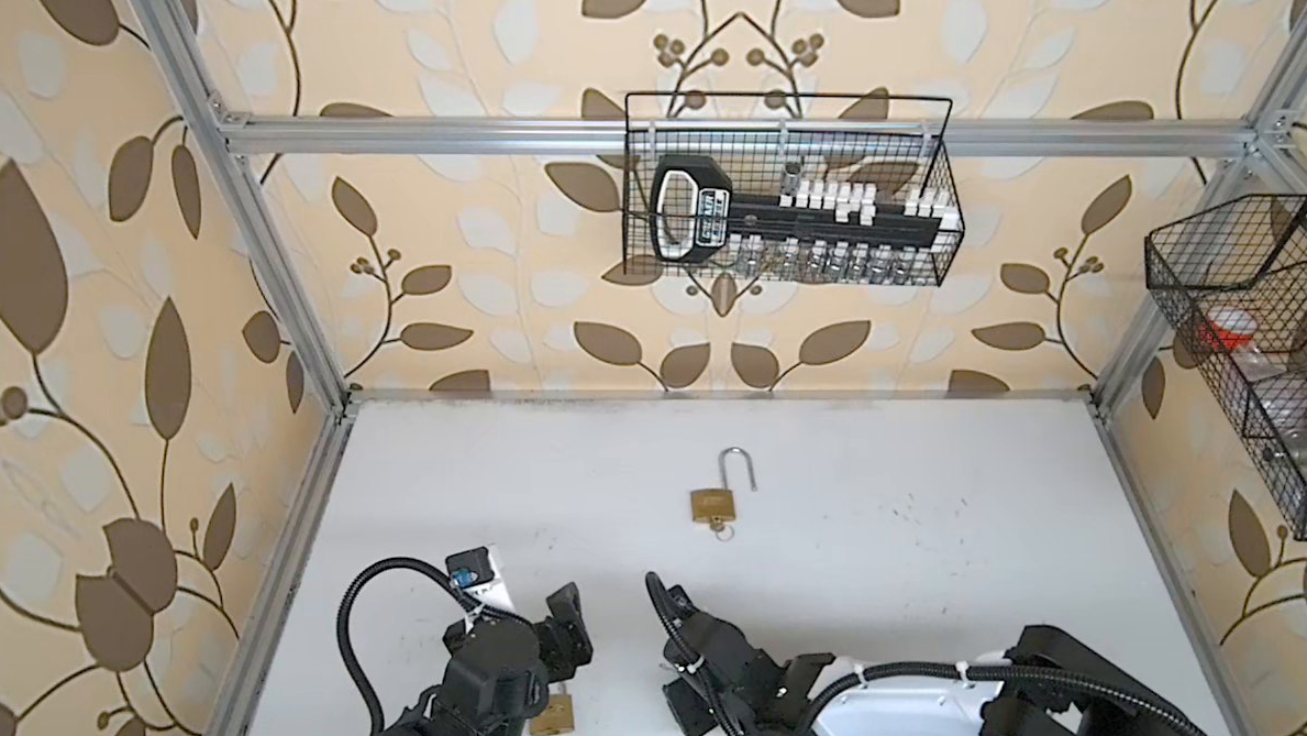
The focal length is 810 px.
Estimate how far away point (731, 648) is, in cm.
71.1
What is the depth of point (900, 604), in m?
1.00
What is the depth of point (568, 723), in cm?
89.9
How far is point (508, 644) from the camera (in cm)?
60.6
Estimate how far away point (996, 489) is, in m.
1.12
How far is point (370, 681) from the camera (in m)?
0.67
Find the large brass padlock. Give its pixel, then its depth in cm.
(708, 502), 108.4 cm
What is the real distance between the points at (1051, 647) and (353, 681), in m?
0.53
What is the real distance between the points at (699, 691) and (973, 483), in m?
0.59
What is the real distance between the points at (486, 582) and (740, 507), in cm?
48.6
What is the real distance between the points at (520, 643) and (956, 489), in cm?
72.3
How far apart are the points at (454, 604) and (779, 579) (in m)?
0.47
